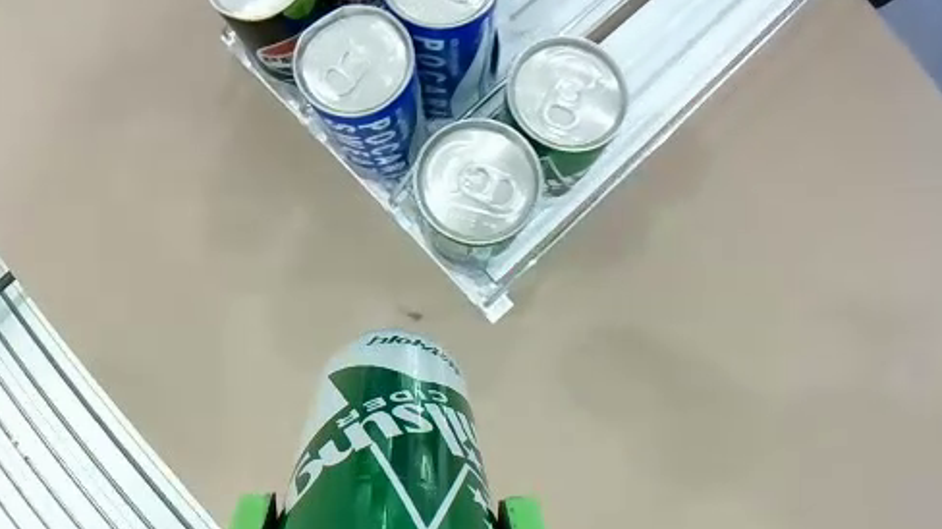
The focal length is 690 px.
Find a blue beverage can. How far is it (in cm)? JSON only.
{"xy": [356, 74], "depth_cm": 27.8}
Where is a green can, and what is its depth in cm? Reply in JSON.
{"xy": [564, 83], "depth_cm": 26.8}
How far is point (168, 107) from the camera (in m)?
0.44
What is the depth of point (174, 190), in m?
0.44
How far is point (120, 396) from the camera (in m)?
0.44
